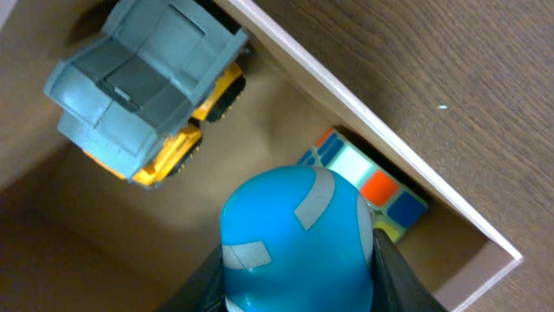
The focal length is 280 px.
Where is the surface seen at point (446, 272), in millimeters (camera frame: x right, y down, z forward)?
(71, 49, 115)

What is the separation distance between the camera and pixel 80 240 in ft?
0.661

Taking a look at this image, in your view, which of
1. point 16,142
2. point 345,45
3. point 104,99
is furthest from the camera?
point 345,45

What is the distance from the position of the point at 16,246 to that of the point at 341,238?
20.0 cm

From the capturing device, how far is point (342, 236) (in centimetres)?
7.9

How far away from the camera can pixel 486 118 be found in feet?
0.635

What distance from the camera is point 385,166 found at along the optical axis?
154 mm

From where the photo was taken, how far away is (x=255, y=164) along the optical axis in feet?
0.641

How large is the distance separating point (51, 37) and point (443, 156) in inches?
9.04

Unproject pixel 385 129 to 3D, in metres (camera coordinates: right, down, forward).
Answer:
(0.038, -0.009, 0.095)

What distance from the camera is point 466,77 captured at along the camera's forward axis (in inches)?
7.33

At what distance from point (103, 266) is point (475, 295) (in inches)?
8.75

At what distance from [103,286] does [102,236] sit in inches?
1.37

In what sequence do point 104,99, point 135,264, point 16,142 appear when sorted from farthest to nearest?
1. point 135,264
2. point 16,142
3. point 104,99

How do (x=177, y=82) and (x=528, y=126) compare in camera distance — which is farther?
(x=528, y=126)

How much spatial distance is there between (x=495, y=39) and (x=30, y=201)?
328 mm

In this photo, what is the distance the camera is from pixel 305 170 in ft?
0.297

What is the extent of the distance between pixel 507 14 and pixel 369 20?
0.291 ft

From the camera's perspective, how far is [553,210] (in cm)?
21.2

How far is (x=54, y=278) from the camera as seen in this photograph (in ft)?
0.559

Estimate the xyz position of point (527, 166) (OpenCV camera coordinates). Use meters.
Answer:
(0.185, 0.009, 0.203)

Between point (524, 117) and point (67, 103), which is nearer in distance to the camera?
point (67, 103)

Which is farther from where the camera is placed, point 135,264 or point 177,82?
point 135,264
